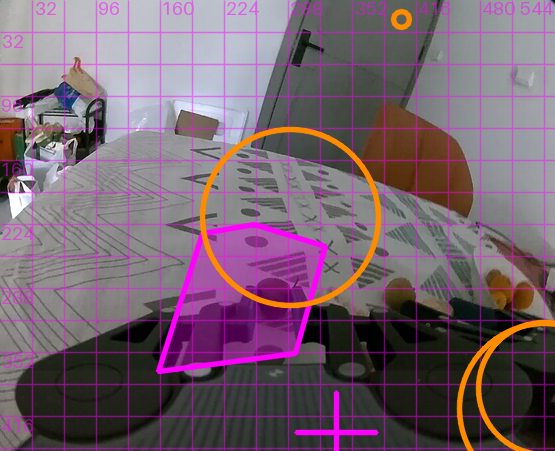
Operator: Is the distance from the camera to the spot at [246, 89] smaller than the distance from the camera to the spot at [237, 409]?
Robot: No.
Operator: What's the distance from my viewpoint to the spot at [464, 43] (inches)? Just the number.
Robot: 35.5
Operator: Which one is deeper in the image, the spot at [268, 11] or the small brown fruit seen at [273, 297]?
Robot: spot at [268, 11]
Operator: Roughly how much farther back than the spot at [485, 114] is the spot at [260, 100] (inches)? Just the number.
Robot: 22.2
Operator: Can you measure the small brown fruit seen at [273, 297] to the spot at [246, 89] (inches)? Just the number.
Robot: 58.3
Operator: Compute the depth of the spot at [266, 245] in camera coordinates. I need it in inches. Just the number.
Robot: 8.2
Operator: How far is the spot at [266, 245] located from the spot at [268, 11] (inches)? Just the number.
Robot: 58.5
